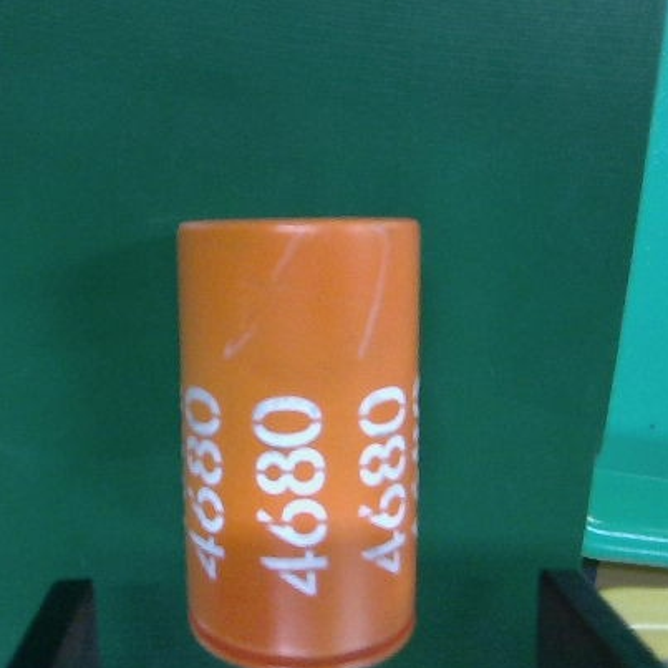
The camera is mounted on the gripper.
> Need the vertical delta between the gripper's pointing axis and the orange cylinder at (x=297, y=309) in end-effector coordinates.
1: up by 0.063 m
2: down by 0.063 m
1
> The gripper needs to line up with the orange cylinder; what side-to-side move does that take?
left by 0.005 m
